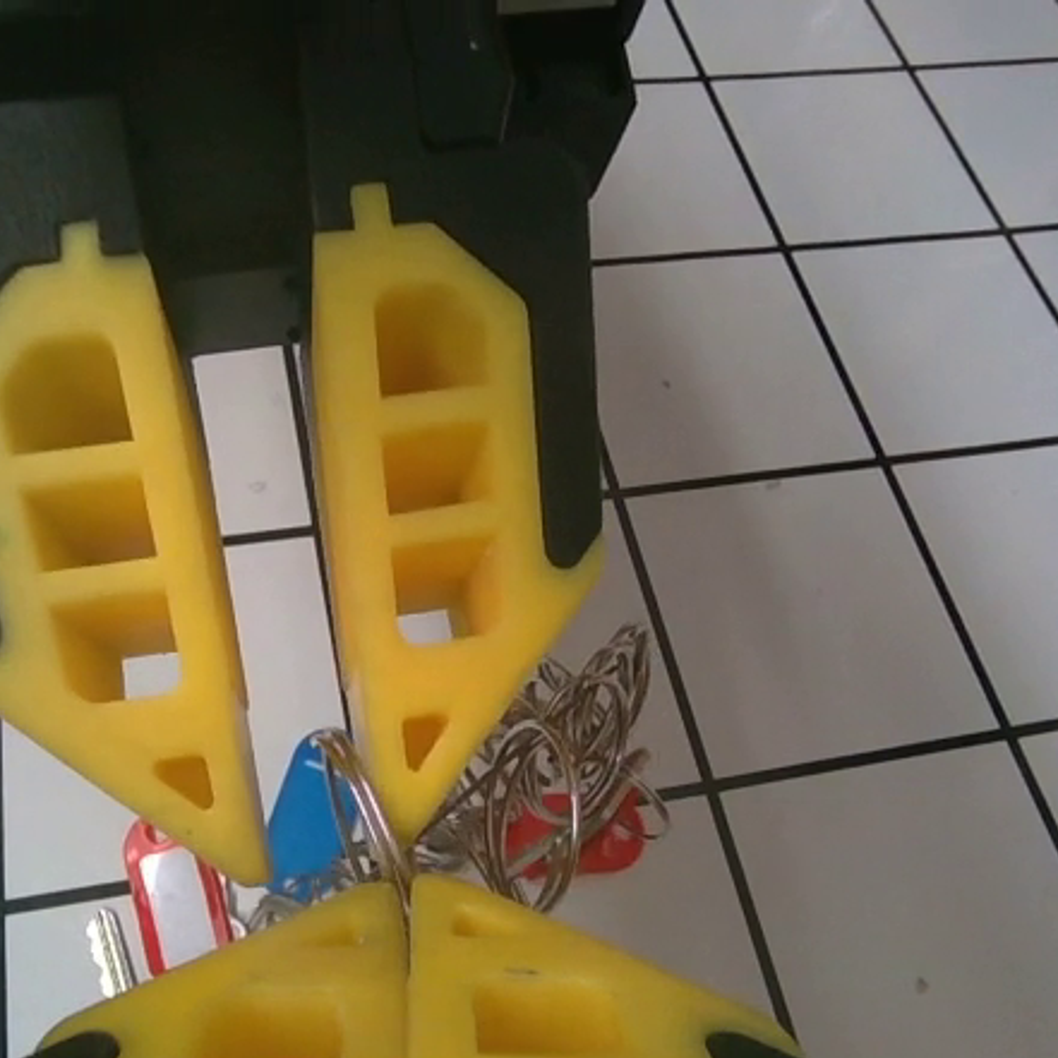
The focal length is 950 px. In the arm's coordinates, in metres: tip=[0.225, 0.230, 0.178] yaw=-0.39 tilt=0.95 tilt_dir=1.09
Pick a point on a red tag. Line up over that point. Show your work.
Red tag: pixel (178, 893)
Spot straight below the gripper: (325, 1024)
Error right in the image ≈ -0.039 m
Error up in the image ≈ 0.032 m
Image right, in the arm's axes = (cos(yaw), sin(yaw)) = (cos(-0.39), sin(-0.39)) = (0.925, -0.380)
Image up, in the arm's axes = (-sin(yaw), cos(yaw)) = (0.380, 0.925)
Move = error right * image right + error up * image up = -0.039 * (0.925, -0.380) + 0.032 * (0.380, 0.925) = (-0.024, 0.044) m
Goal = tip + move = (0.225, 0.230) + (-0.024, 0.044) = (0.201, 0.274) m
Distance to move = sqrt((-0.024)^2 + 0.044^2) = 0.050 m
Lined up to begin with (within 0.02 m)? 0.050 >= 0.02, so no
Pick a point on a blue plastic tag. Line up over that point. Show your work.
Blue plastic tag: pixel (305, 845)
Spot straight below the gripper: (325, 1024)
Error right in the image ≈ -0.006 m
Error up in the image ≈ 0.044 m
Image right, in the arm's axes = (cos(yaw), sin(yaw)) = (cos(-0.39), sin(-0.39)) = (0.925, -0.380)
Image up, in the arm's axes = (-sin(yaw), cos(yaw)) = (0.380, 0.925)
Move = error right * image right + error up * image up = -0.006 * (0.925, -0.380) + 0.044 * (0.380, 0.925) = (0.011, 0.043) m
Goal = tip + move = (0.225, 0.230) + (0.011, 0.043) = (0.236, 0.273) m
Distance to move = sqrt(0.011^2 + 0.043^2) = 0.044 m
Lined up to begin with (within 0.02 m)? 0.044 >= 0.02, so no
